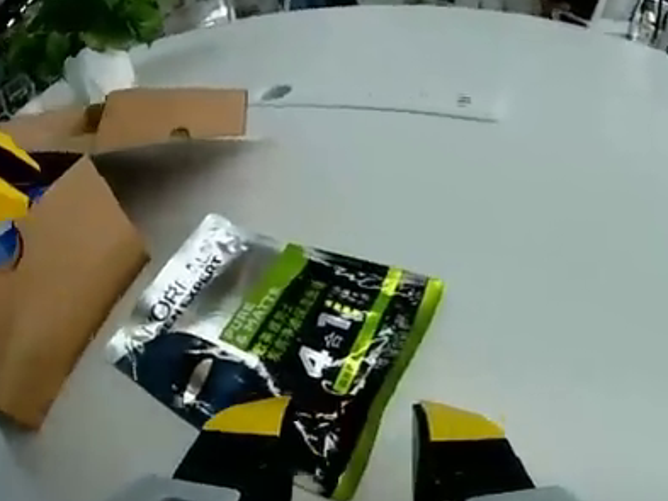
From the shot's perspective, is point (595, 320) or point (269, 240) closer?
point (595, 320)

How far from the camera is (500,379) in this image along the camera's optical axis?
14.4cm

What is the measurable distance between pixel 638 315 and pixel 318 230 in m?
0.202

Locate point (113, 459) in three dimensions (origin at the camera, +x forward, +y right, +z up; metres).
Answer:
(0.139, -0.117, -0.110)

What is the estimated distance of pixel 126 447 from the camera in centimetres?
14.4

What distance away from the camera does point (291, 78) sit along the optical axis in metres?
0.432

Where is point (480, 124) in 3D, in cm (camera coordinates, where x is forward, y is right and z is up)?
(28.9, 13.0, 11.2)

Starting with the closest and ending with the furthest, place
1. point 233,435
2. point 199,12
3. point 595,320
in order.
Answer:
point 233,435
point 595,320
point 199,12

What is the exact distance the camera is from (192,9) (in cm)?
448.6

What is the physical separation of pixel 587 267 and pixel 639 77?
0.465 meters

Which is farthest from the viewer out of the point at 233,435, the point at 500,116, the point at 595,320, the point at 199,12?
the point at 199,12

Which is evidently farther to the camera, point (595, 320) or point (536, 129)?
point (536, 129)

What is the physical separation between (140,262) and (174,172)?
4.87 inches

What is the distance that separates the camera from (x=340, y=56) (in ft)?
1.547

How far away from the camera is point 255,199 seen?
0.260 m

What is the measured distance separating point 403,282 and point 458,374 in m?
0.056

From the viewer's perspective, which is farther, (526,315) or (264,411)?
(526,315)

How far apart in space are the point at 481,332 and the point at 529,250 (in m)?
0.064

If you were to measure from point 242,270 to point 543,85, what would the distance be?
1.265 ft

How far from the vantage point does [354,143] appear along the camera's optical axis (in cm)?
29.2

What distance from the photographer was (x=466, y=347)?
6.27 inches

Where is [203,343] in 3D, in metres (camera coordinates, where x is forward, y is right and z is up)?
(0.176, -0.069, -0.049)

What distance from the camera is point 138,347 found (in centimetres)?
18.0
